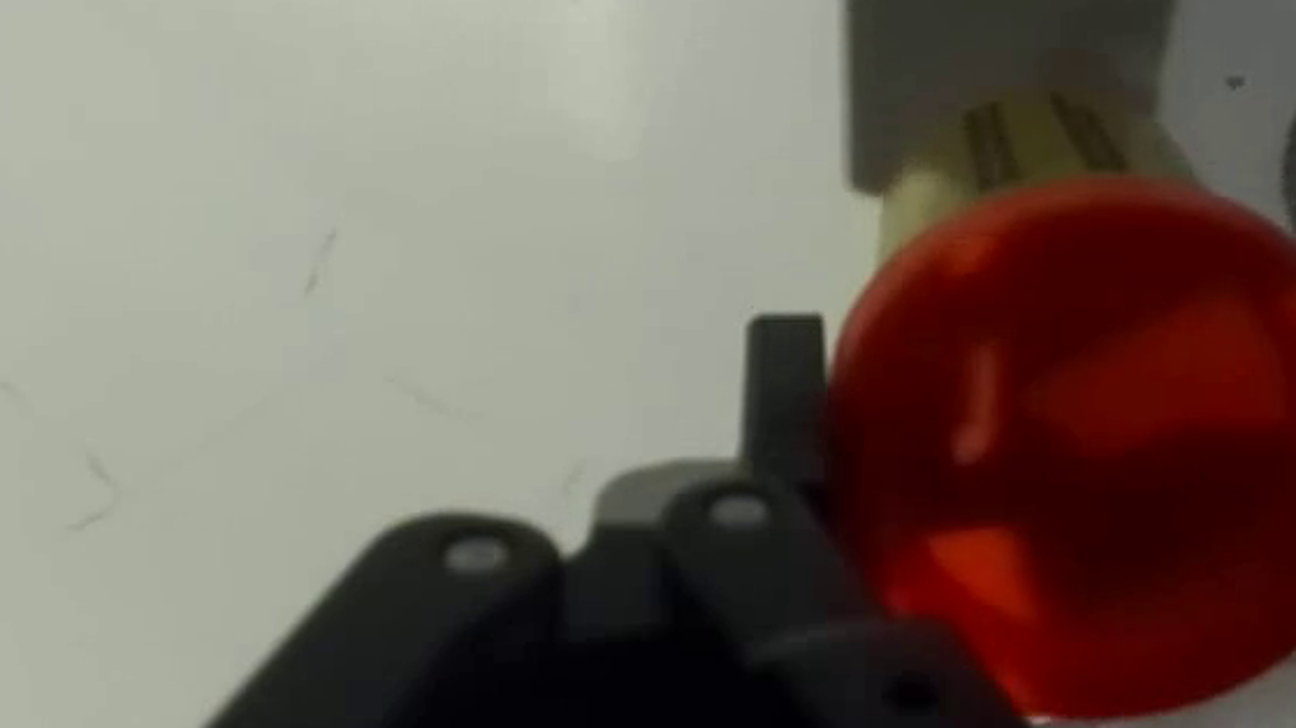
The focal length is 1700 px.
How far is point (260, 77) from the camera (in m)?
0.216
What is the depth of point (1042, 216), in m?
0.141
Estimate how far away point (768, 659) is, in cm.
10.1
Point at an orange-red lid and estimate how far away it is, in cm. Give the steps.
Pixel: (1109, 390)
Edge pixels: (1104, 177), (1104, 715)
Span in the image = 715 - 177 = 538 px
True span: about 4.7 cm
Depth = focal length * true span / span in the image = 1700 * 4.7 / 538 = 14.9 cm
